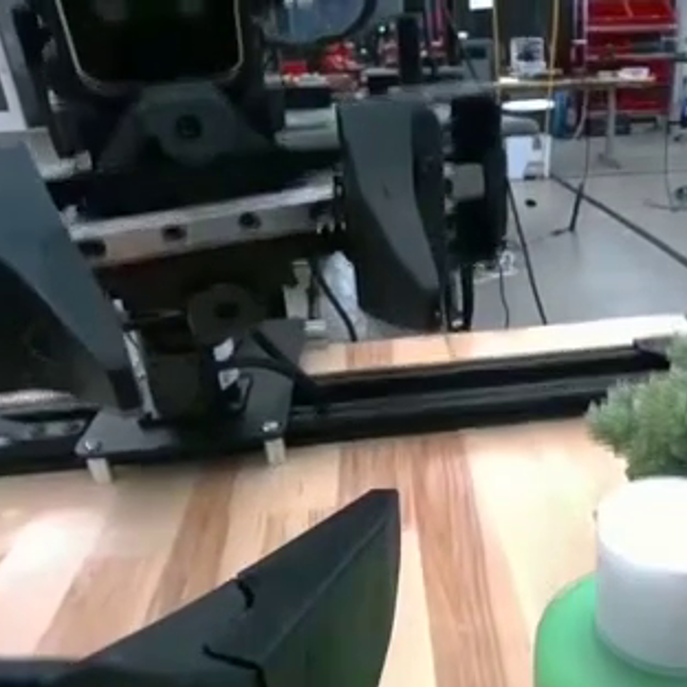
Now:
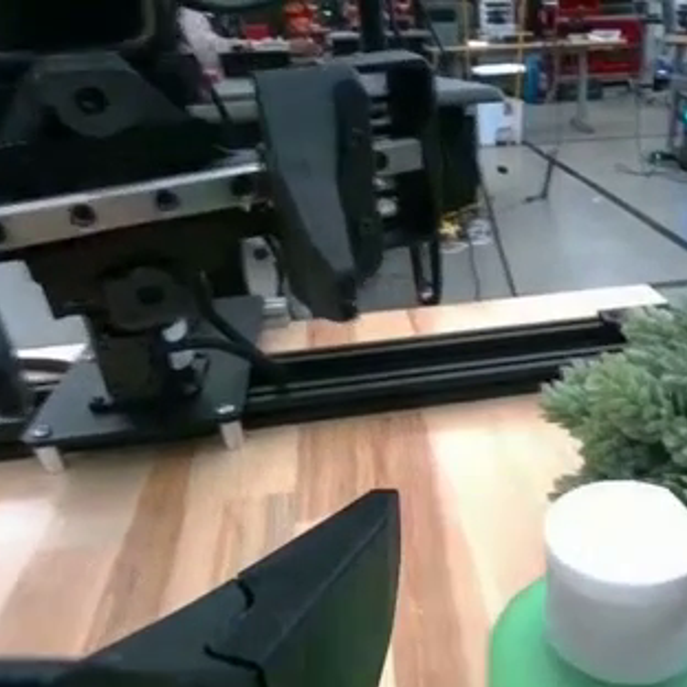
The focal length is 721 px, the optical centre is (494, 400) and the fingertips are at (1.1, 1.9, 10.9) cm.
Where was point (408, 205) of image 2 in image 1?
[464, 231]
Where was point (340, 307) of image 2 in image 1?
[428, 319]
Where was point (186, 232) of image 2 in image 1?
[261, 252]
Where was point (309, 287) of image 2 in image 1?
[388, 303]
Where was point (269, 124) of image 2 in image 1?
[351, 150]
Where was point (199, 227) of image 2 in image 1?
[273, 248]
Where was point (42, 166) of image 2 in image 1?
[137, 189]
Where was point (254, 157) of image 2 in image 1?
[329, 183]
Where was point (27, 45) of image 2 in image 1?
[132, 76]
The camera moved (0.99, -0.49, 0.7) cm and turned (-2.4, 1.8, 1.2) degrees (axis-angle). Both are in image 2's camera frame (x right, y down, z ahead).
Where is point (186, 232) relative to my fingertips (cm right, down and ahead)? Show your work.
Same point in image 1: (261, 252)
Lens distortion: small
Without the rotation = (261, 252) rotated by (2.4, -1.8, -1.2) degrees = (230, 224)
Parallax in x = 230 - 186 = 44 px
Pixels from centre = 230 - 494 = -264 px
Depth = (focal length * move right - pixels from centre * move ahead) / parallax = (721 * 0.99 - (-264) * 0.7) / 44 = (713.79 - (-184.8)) / 44 = 898.59 / 44 = 20.4 cm
Right of the camera = (x - centre x) * depth / focal length = (186 - 494) * 20.4 / 721 = -8.7 cm
Down from the camera = (y - centre y) * depth / focal length = (232 - 400) * 20.4 / 721 = -4.8 cm
Offset = (right, down, depth) - fingertips = (-8.7, -4.8, 20.4) - (1.1, 1.9, 10.9) = (-9.8, -6.7, 9.5) cm
Between the fingers? no
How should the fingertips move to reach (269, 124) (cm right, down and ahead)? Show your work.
Same point in image 1: (351, 150)
Lens distortion: small
Without the rotation = (351, 150) rotated by (2.4, -1.8, -1.2) degrees = (319, 117)
Parallax in x = 319 - 269 = 50 px
Pixels from centre = 319 - 494 = -175 px
Depth = (focal length * move right - pixels from centre * move ahead) / parallax = (721 * 0.99 - (-175) * 0.7) / 50 = (713.79 - (-122.5)) / 50 = 836.29 / 50 = 16.7 cm
Right of the camera = (x - centre x) * depth / focal length = (269 - 494) * 16.7 / 721 = -5.2 cm
Down from the camera = (y - centre y) * depth / focal length = (124 - 400) * 16.7 / 721 = -6.4 cm
Offset = (right, down, depth) - fingertips = (-5.2, -6.4, 16.7) - (1.1, 1.9, 10.9) = (-6.3, -8.3, 5.8) cm
Between the fingers? no
